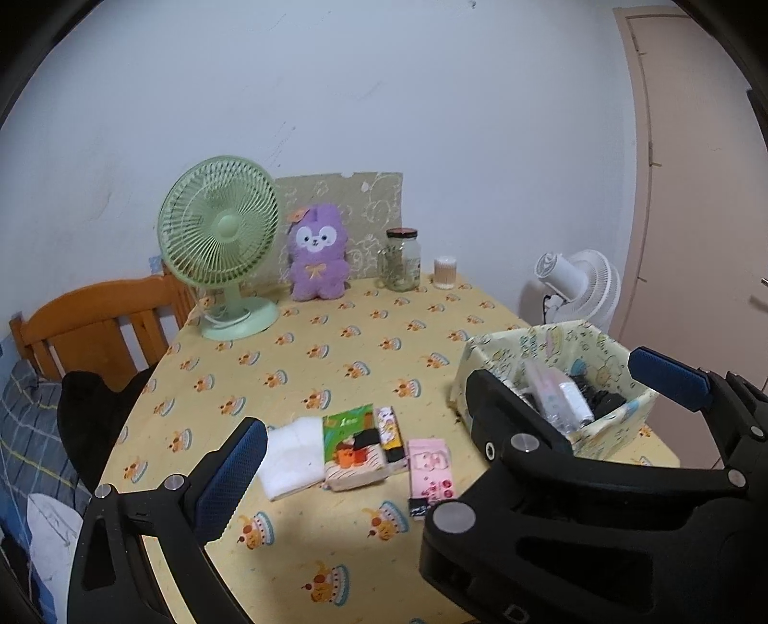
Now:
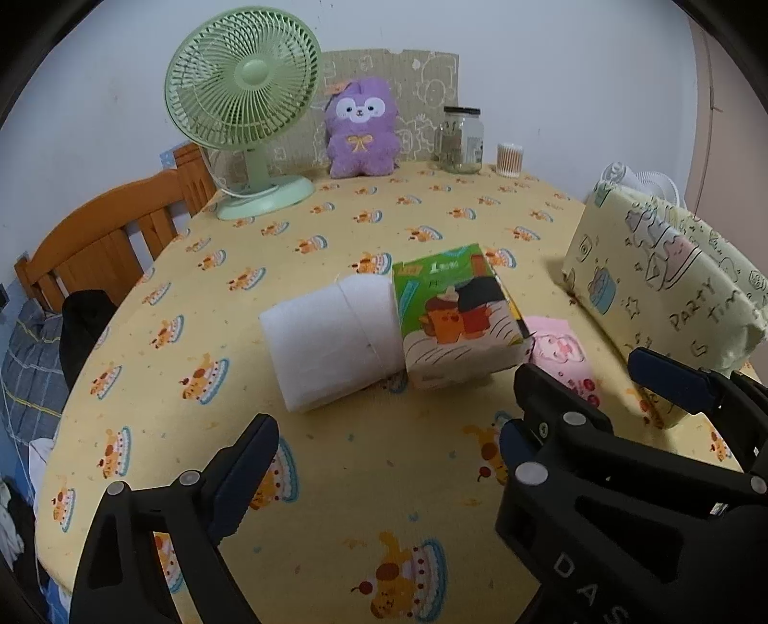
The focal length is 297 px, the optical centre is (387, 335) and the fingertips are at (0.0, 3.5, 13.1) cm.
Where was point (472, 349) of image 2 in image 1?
[356, 472]
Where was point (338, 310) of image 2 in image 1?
[292, 442]
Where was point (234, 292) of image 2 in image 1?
[225, 416]
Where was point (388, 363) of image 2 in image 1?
[319, 475]
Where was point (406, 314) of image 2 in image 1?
[326, 450]
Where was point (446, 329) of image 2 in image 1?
[345, 460]
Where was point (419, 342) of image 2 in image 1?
[331, 467]
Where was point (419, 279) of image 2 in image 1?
[334, 429]
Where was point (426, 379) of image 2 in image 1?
[336, 485]
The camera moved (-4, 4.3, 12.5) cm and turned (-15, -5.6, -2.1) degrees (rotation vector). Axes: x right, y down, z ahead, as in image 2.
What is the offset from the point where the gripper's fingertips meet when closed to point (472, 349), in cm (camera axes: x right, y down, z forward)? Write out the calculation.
Match in image 1: (356, 472)
Lens distortion: too large to triangulate
Depth ~ 12.0 cm
Right of the camera ~ 3.6 cm
Down from the camera ~ 0.6 cm
From the fingertips = (right, down, depth) - fingertips = (3.6, 0.6, 12.0) - (0.0, 3.5, 13.1) = (3.6, -2.9, -1.1) cm
Between the fingers? no
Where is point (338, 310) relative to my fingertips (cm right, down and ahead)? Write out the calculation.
Match in image 1: (292, 442)
Lens distortion: too large to triangulate
Depth ~ 16.7 cm
Right of the camera = (x - centre x) * depth / focal length = (338 - 387) * 16.7 / 297 = -2.8 cm
Down from the camera = (y - centre y) * depth / focal length = (310 - 335) * 16.7 / 297 = -1.4 cm
From the fingertips = (right, down, depth) - fingertips = (-2.8, -1.4, 16.7) - (0.0, 3.5, 13.1) = (-2.8, -4.9, 3.6) cm
Between the fingers? no
